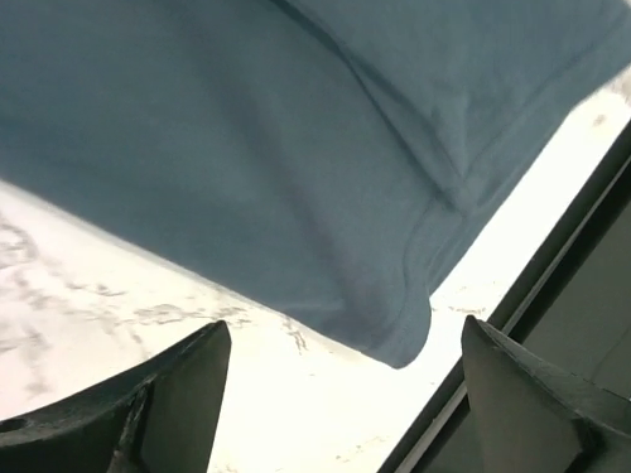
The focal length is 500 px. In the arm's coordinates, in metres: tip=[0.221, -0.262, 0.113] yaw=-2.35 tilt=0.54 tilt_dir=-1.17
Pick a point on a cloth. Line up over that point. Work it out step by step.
Cloth: pixel (308, 133)
Where the gripper would land: (297, 228)
Offset right in the picture ≈ 0.007 m
Offset up in the picture ≈ 0.045 m
Picture right, in the arm's axes = (cos(yaw), sin(yaw)) = (cos(-2.35), sin(-2.35)) = (-0.703, -0.711)
Picture up, in the arm's axes = (-sin(yaw), cos(yaw)) = (0.711, -0.703)
Move = offset right · picture right + offset up · picture up = 0.007 · (-0.703, -0.711) + 0.045 · (0.711, -0.703) = (0.027, -0.037) m
New position = tip + move = (0.221, -0.262) + (0.027, -0.037) = (0.248, -0.299) m
Length of the move = √(0.027² + (-0.037)²) = 0.046 m
Lined up before the move (within 0.02 m)? 0.046 ≥ 0.02, so no
